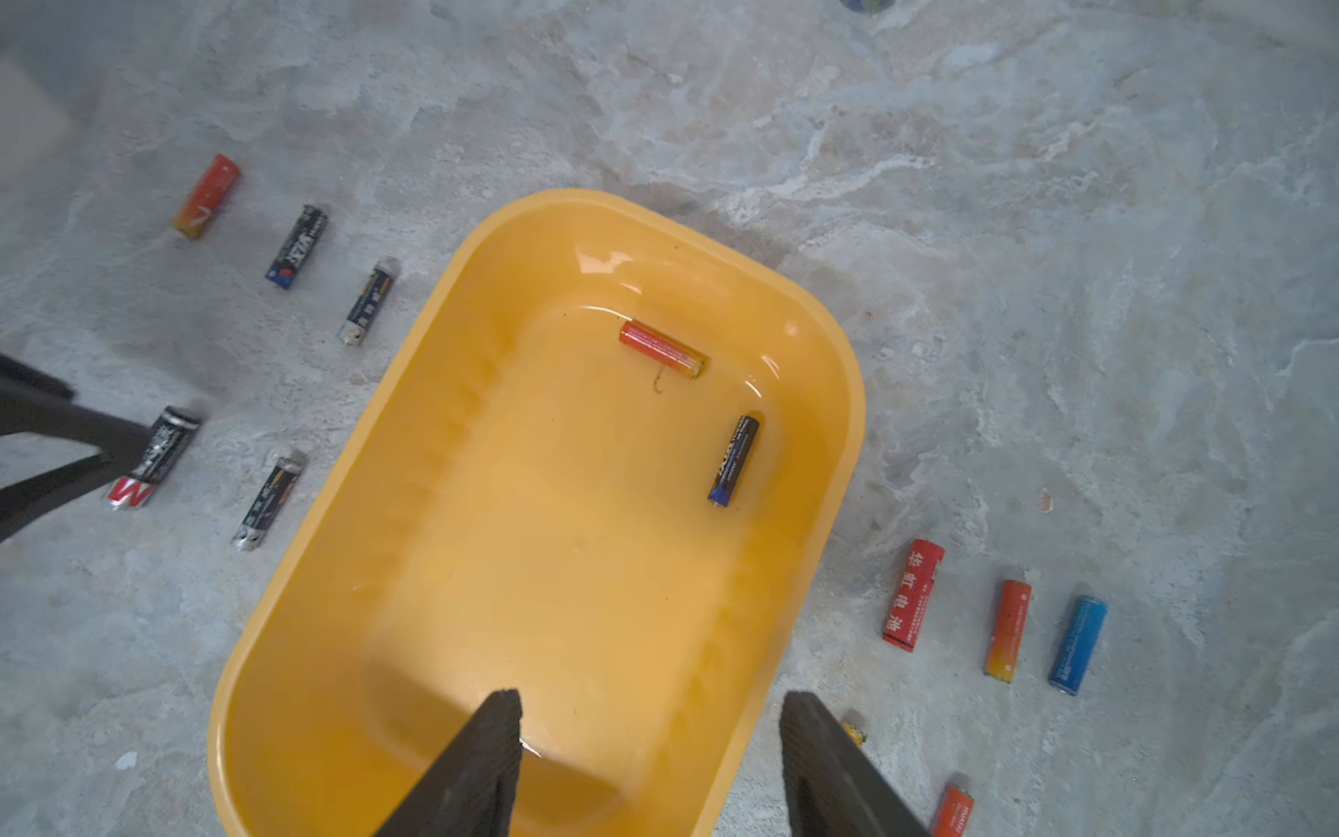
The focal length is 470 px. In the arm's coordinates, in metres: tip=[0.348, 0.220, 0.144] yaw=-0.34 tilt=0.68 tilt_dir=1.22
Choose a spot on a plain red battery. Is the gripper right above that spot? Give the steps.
Plain red battery: at (662, 350)
Where the gripper would land: (648, 621)
Error right in the image ≈ 0.005 m
Error up in the image ≈ 0.121 m
Image right, in the arm's axes = (cos(yaw), sin(yaw)) = (cos(-0.34), sin(-0.34)) = (0.943, -0.333)
Image up, in the arm's axes = (-sin(yaw), cos(yaw)) = (0.333, 0.943)
Move = error right × image right + error up × image up = 0.005 × (0.943, -0.333) + 0.121 × (0.333, 0.943) = (0.045, 0.112) m
New position = tip + move = (0.348, 0.220) + (0.045, 0.112) = (0.393, 0.332) m
Length of the move = √(0.045² + 0.112²) = 0.121 m
Lined up (within 0.02 m)? 0.121 ≥ 0.02, so no
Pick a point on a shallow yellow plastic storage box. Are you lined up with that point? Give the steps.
Shallow yellow plastic storage box: at (449, 579)
Where the gripper would land: (648, 621)
Error right in the image ≈ -0.096 m
Error up in the image ≈ 0.017 m
Image right, in the arm's axes = (cos(yaw), sin(yaw)) = (cos(-0.34), sin(-0.34)) = (0.943, -0.333)
Image up, in the arm's axes = (-sin(yaw), cos(yaw)) = (0.333, 0.943)
Move = error right × image right + error up × image up = -0.096 × (0.943, -0.333) + 0.017 × (0.333, 0.943) = (-0.085, 0.048) m
New position = tip + move = (0.348, 0.220) + (-0.085, 0.048) = (0.263, 0.268) m
Length of the move = √((-0.085)² + 0.048²) = 0.098 m
Lined up (within 0.02 m)? 0.098 ≥ 0.02, so no
